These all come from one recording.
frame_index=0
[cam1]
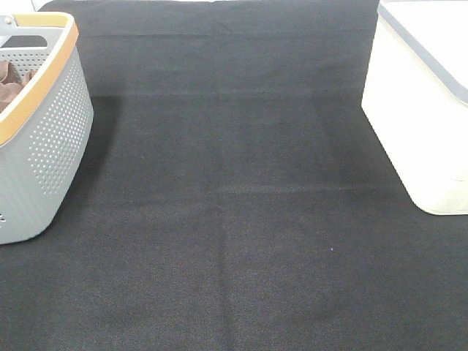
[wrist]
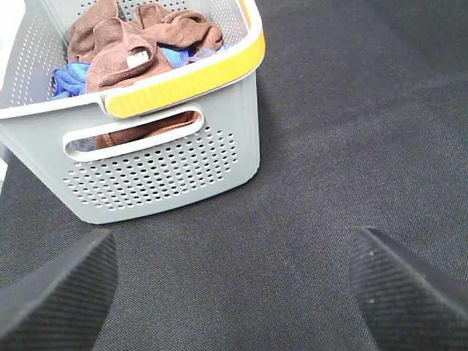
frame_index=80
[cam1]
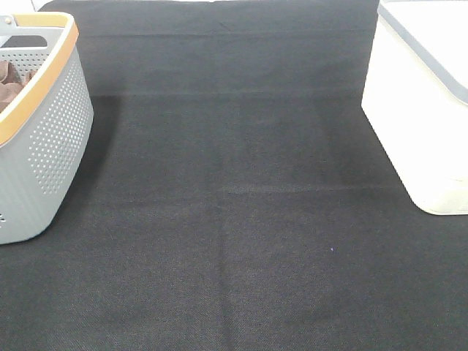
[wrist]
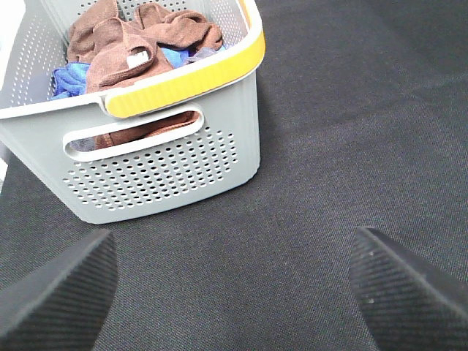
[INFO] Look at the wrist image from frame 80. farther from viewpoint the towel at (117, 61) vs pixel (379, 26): pixel (379, 26)
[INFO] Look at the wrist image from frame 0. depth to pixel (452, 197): 0.393 m
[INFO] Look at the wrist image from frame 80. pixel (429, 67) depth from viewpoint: 0.528 m
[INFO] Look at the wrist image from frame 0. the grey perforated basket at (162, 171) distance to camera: 0.366 m
